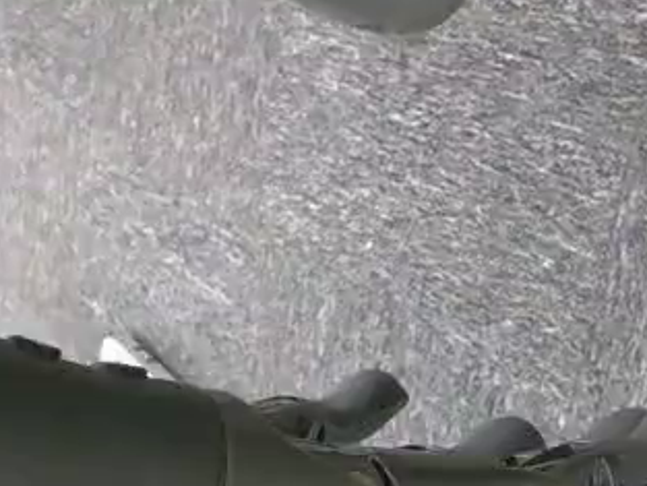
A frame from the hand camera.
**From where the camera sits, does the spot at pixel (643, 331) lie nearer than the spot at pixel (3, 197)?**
yes

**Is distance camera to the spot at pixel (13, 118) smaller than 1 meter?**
no

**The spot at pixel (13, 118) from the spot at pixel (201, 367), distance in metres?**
0.66

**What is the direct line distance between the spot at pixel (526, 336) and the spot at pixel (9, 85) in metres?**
1.18

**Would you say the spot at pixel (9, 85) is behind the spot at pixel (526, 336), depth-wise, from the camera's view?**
yes

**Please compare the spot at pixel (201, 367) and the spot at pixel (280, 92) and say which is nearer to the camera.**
spot at pixel (280, 92)

